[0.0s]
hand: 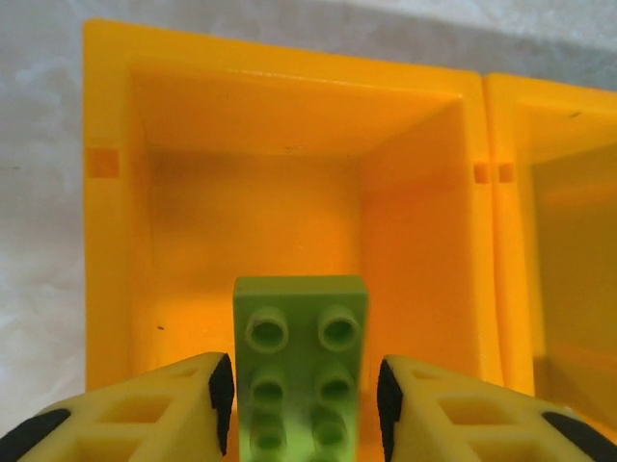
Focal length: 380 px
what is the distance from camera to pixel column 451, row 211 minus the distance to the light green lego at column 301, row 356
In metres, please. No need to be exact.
Pixel column 451, row 211 is 0.04 m farther back.

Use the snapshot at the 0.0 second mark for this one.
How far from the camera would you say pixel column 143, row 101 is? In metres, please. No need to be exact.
0.12 m or so.

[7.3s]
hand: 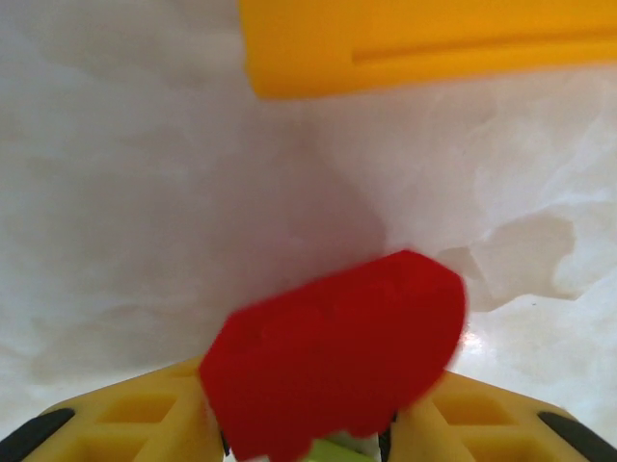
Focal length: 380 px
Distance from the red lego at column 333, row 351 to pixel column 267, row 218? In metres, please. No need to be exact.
Roughly 0.04 m in a straight line.

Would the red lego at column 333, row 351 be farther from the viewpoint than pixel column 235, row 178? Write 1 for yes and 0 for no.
0

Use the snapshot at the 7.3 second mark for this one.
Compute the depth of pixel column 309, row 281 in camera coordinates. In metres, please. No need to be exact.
About 0.10 m.

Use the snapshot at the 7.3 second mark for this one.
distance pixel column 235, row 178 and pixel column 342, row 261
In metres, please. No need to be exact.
They're about 0.03 m apart.

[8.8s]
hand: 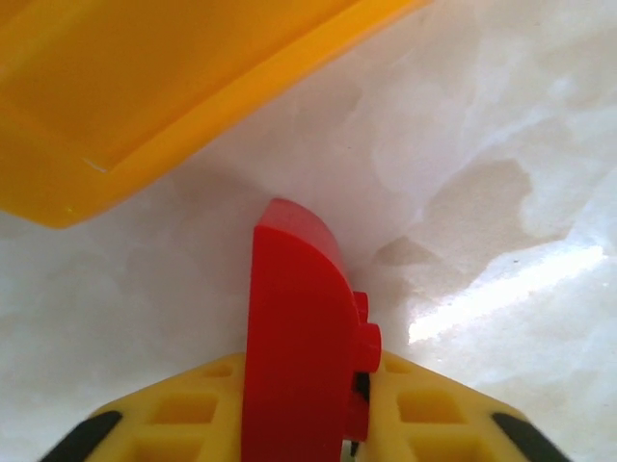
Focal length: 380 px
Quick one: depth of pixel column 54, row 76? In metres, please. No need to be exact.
About 0.09 m.

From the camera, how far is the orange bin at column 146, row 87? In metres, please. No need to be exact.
It's about 0.09 m away.

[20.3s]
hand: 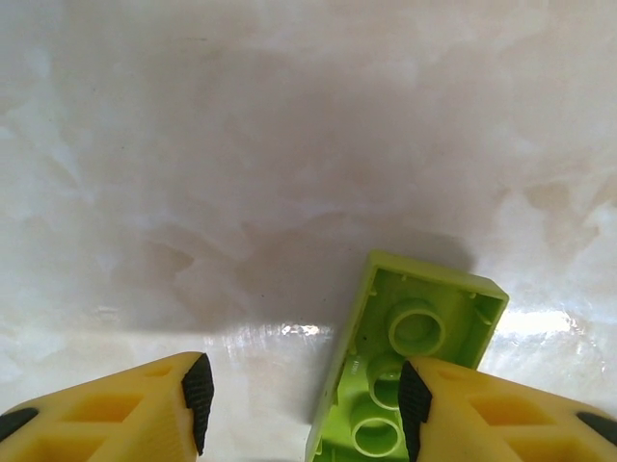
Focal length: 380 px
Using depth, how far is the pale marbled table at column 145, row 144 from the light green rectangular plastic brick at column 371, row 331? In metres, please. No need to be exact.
Straight line: 0.07 m.

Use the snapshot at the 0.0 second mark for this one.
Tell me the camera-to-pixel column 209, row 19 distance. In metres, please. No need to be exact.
About 0.18 m from the camera.

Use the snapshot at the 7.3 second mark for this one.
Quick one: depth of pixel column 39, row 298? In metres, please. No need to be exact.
0.09 m, roughly.

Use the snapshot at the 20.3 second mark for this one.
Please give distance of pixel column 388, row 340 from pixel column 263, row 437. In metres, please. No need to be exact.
My estimate is 0.05 m.

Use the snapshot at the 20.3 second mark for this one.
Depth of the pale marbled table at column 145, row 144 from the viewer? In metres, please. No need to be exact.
That's 0.09 m.

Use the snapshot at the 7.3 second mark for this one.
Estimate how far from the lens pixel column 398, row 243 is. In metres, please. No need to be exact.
About 0.10 m.

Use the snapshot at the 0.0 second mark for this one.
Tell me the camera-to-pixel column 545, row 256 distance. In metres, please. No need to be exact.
0.21 m.

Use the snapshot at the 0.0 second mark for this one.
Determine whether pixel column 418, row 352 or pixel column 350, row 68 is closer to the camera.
Pixel column 350, row 68 is nearer.

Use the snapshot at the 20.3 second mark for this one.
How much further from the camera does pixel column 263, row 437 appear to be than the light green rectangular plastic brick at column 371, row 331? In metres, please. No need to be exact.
0.02 m more distance.

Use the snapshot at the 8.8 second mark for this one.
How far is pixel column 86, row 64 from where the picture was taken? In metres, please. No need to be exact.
0.08 m, roughly.

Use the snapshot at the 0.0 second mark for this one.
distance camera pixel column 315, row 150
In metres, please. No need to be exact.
About 0.18 m from the camera.

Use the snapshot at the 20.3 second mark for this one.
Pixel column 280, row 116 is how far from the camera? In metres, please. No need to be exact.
Approximately 0.09 m.

